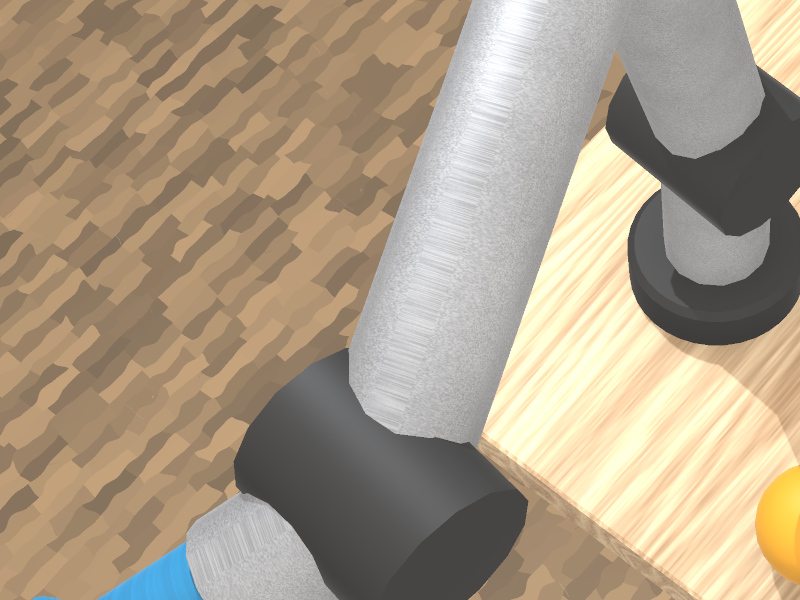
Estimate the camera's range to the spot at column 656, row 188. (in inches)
41.9 in.
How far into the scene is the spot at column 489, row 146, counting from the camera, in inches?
25.5 in.
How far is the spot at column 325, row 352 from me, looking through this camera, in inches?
78.6 in.
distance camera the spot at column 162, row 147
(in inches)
85.5 in.
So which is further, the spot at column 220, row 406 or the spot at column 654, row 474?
The spot at column 220, row 406.
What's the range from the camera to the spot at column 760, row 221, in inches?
36.0 in.
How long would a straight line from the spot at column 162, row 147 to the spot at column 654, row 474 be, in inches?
51.2 in.
